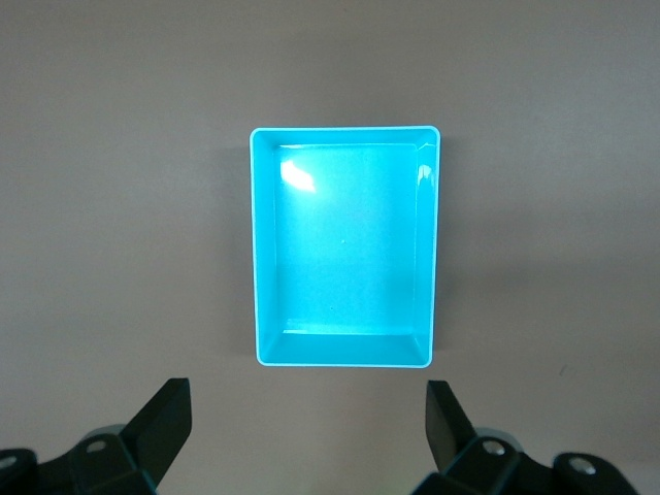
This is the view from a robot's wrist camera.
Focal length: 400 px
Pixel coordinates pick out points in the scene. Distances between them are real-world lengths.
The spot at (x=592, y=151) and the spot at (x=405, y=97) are 11 inches apart.
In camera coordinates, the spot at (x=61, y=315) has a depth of 26 inches.
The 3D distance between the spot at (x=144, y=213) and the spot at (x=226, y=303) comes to 8 inches.
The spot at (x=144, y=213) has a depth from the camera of 25 inches.
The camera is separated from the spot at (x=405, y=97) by 23 inches.
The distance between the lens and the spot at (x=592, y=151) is 23 inches.
